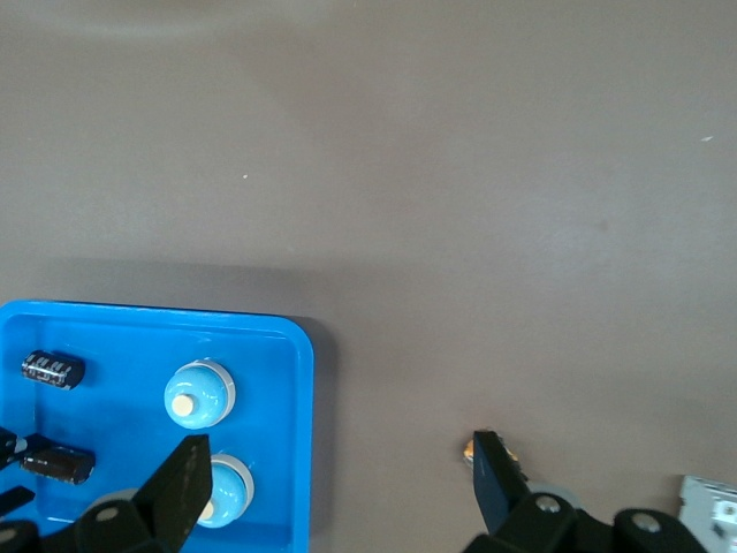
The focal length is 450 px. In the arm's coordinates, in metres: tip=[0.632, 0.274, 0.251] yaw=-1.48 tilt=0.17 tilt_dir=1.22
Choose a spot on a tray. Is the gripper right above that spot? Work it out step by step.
Tray: at (131, 348)
Going straight down, the gripper lands at: (399, 330)
Gap right in the picture ≈ -0.271 m
Gap up in the picture ≈ -0.021 m
Picture right, in the arm's axes = (cos(yaw), sin(yaw)) = (cos(-1.48), sin(-1.48)) = (0.091, -0.996)
Picture up, in the arm's axes = (-sin(yaw), cos(yaw)) = (0.996, 0.091)
Move = gap right × picture right + gap up × picture up = -0.271 × (0.091, -0.996) + (-0.021) × (0.996, 0.091) = (-0.046, 0.268) m
Goal = tip + move = (0.632, 0.274) + (-0.046, 0.268) = (0.586, 0.542) m
Distance to move = √((-0.046)² + 0.268²) = 0.272 m
Lined up (within 0.02 m)? 0.272 ≥ 0.02, so no
